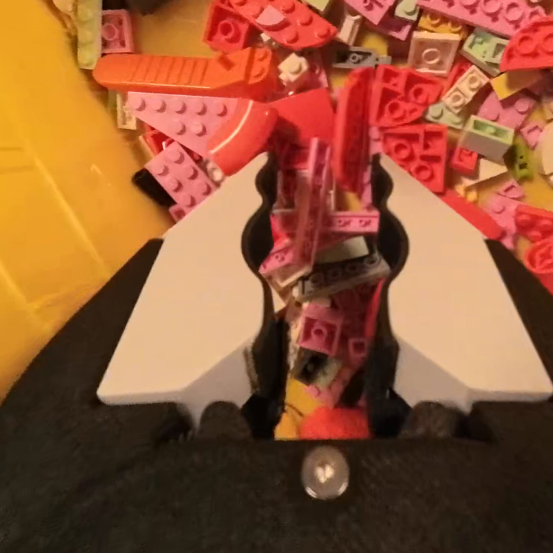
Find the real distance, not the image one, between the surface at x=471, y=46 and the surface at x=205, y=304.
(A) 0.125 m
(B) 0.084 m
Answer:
(A)
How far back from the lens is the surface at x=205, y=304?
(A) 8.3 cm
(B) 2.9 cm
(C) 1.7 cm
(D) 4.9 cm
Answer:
(A)
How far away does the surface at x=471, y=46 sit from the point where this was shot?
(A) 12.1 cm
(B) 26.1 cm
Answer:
(A)
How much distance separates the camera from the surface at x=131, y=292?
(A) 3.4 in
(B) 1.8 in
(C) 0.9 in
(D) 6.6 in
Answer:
(A)
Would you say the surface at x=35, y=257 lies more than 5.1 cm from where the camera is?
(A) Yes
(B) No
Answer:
(A)
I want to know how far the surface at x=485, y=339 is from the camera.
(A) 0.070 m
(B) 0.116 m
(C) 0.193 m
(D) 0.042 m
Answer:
(A)
